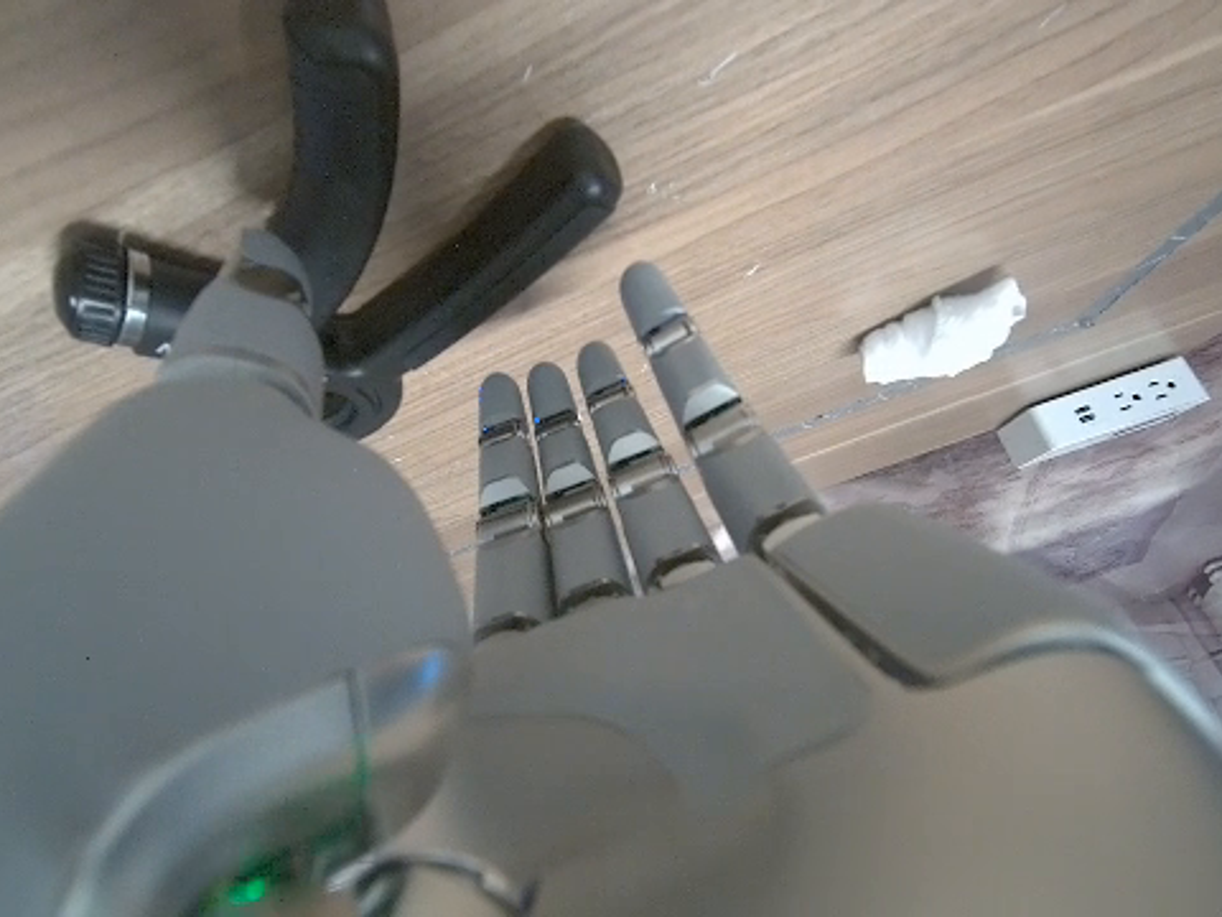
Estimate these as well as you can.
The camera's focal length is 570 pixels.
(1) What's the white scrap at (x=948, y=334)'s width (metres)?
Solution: Looks like 0.034 metres.
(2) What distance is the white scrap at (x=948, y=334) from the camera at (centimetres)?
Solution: The white scrap at (x=948, y=334) sits about 28.4 centimetres away.
